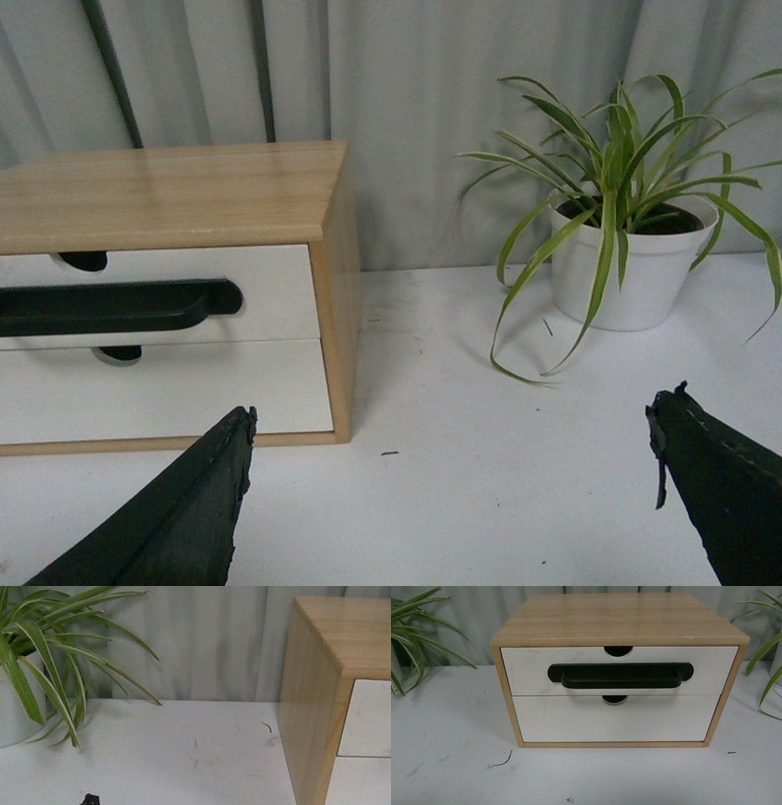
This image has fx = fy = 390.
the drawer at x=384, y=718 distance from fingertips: 0.279 m.
